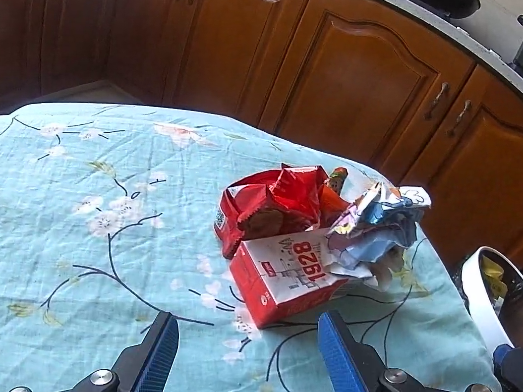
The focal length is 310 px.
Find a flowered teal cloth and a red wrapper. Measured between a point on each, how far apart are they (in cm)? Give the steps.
Flowered teal cloth: pixel (13, 250), depth ≈ 17.7 cm
Red wrapper: pixel (280, 200), depth ≈ 20.0 cm
Difference in the image plane ≈ 19.3 cm
Depth difference = 20.0 - 17.7 = 2.3 cm
Straight-line distance = sqrt(difference in the image plane^2 + depth difference^2) = sqrt(19.3^2 + 2.3^2) = 19.4 cm
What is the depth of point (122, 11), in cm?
95.4
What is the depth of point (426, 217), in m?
0.73
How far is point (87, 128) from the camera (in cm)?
28.9
